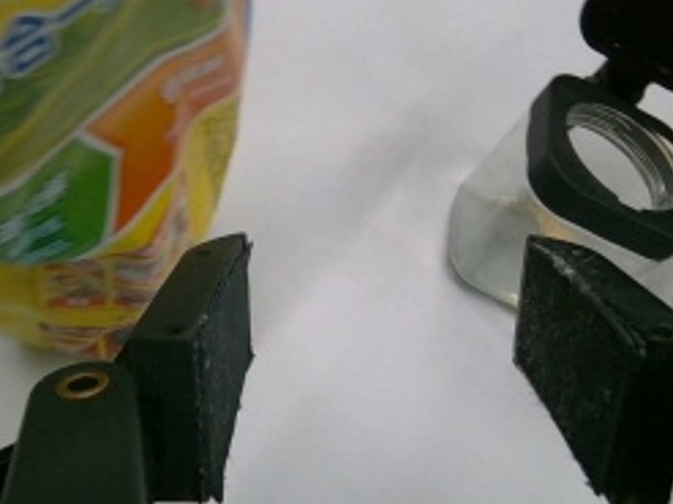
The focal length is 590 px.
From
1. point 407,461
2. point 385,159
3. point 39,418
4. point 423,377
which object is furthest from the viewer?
point 385,159

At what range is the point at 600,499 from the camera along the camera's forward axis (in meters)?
0.254

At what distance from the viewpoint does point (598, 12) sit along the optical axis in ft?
0.837

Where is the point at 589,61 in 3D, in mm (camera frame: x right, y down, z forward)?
(186, -140, 442)

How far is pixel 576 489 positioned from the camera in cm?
25.2

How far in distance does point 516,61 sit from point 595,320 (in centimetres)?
36.4

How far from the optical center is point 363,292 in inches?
10.37

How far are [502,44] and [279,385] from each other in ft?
0.984

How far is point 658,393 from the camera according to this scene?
0.073 metres

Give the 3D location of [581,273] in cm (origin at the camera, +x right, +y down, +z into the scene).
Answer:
(3.7, 0.3, 9.0)

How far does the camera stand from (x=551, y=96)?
0.815 feet

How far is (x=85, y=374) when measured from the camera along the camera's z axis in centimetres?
7.2

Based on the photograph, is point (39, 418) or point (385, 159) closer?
point (39, 418)

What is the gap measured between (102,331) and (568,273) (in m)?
0.137

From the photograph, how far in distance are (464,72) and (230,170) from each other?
0.185 m

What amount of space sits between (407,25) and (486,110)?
0.247ft

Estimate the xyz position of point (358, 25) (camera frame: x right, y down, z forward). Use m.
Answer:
(0.013, -0.137, 0.363)

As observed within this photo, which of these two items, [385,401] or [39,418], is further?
[385,401]

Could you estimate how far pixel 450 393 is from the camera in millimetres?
253

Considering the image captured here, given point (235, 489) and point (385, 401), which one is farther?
point (385, 401)

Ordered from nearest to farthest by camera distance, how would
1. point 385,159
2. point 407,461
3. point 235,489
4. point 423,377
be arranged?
point 235,489 → point 407,461 → point 423,377 → point 385,159

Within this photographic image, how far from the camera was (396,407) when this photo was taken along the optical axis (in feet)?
0.788
